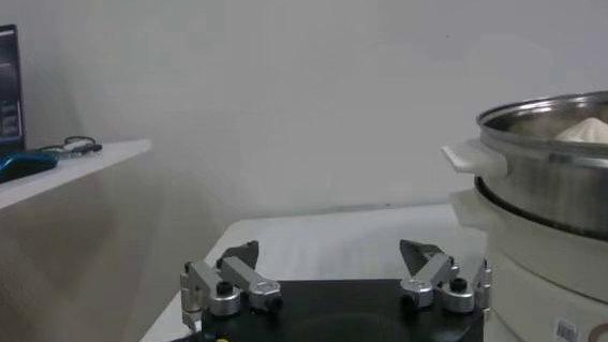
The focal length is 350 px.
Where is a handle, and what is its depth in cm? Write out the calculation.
Position in the image: (476, 160)
Endpoints: (446, 157), (504, 157)
Apparent size = 504 − 446 = 58 px
Physical size ≈ 5.4 cm
Depth = focal length × physical size / apparent size = 350 × 5.4 / 58 = 32.6 cm
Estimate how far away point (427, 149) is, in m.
0.70
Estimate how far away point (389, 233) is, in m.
0.63
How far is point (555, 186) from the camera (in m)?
0.27
